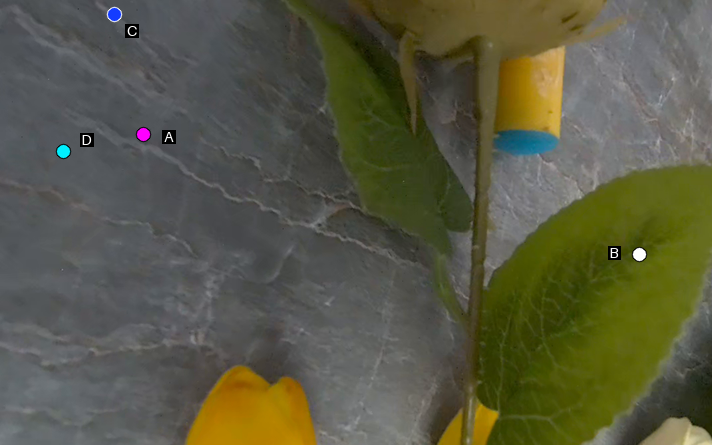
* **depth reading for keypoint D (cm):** 12.3
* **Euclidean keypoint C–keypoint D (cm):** 3.3
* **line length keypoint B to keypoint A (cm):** 12.3
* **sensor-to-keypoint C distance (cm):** 12.7
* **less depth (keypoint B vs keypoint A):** keypoint B
